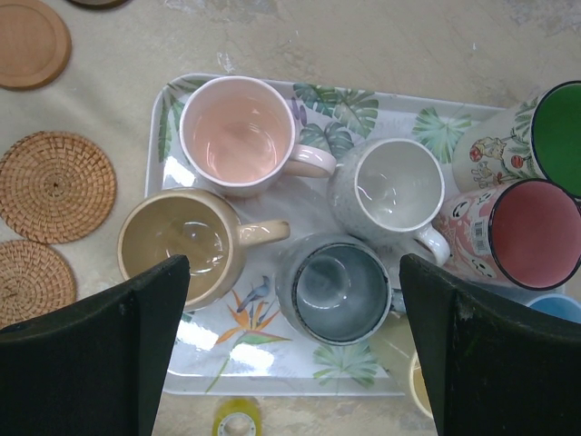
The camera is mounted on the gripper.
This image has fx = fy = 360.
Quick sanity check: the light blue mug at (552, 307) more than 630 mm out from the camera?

No

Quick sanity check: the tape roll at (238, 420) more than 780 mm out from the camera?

No

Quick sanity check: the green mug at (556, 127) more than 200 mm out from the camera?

Yes

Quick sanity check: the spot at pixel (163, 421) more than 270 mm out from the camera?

Yes

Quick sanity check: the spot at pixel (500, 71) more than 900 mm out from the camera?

No

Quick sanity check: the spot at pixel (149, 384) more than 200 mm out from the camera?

No

